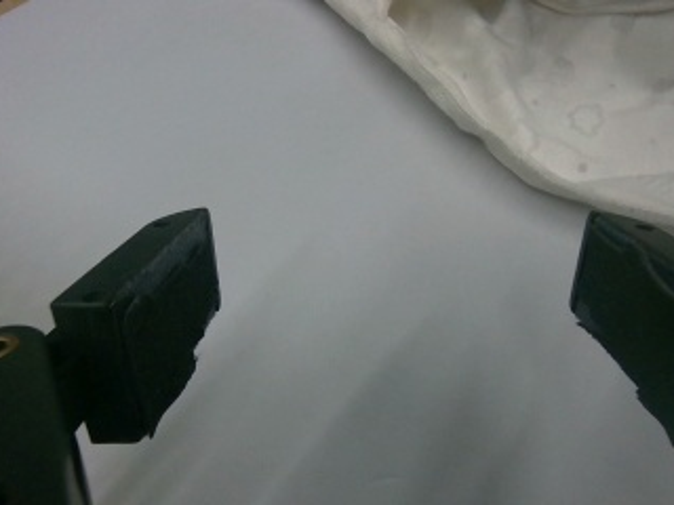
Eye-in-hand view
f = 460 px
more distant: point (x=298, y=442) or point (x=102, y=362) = point (x=298, y=442)
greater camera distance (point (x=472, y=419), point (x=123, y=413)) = point (x=472, y=419)
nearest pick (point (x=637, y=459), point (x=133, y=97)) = point (x=637, y=459)
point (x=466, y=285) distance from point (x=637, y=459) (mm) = 63
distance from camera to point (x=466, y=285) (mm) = 143
